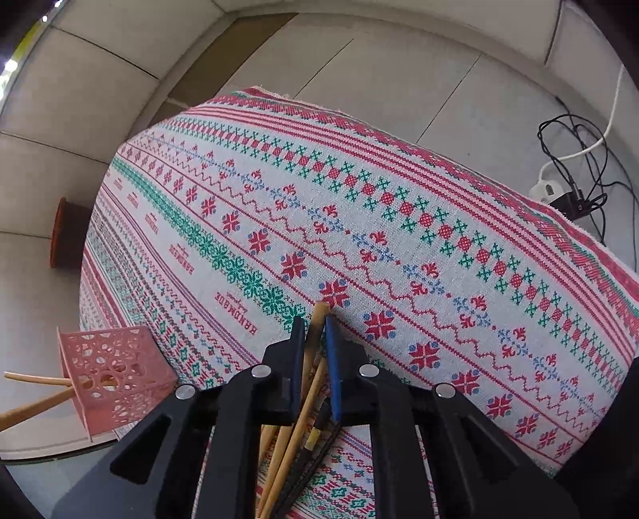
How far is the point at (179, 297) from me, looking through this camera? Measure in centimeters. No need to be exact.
18 cm
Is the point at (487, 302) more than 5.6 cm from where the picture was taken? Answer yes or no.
yes
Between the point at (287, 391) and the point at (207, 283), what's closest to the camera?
the point at (287, 391)
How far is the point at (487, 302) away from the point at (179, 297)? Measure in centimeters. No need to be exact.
21 cm
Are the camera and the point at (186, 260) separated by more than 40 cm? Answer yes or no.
no
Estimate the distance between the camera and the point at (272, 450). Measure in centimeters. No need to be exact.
14 cm
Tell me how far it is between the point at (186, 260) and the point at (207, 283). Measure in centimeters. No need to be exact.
3 cm
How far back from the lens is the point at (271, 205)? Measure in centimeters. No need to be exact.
15 cm
